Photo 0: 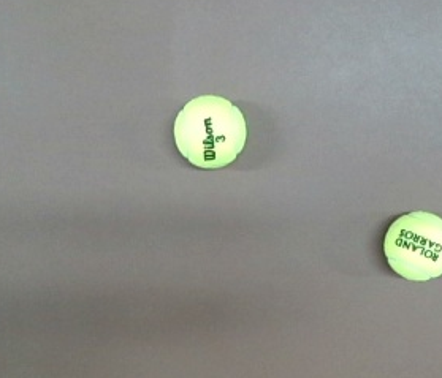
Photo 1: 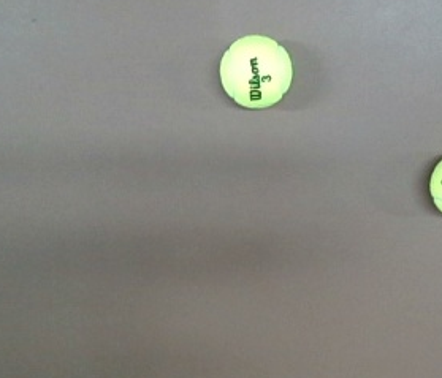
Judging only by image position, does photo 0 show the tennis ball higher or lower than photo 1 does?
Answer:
lower
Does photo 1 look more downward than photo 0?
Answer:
yes
